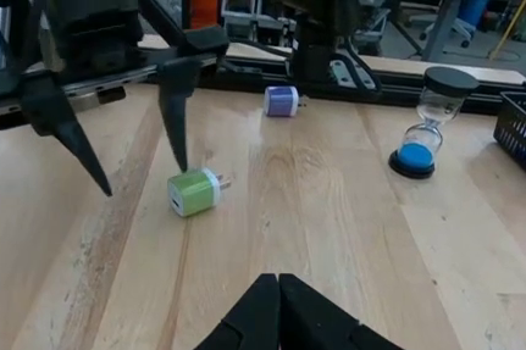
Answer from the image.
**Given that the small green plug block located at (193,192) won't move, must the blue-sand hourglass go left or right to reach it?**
Left.

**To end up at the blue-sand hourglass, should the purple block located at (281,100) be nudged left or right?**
Right.

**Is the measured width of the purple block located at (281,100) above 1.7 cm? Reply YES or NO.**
YES.

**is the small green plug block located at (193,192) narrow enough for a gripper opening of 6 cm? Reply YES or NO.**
YES.

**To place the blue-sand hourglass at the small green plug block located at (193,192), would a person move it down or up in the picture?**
Down.

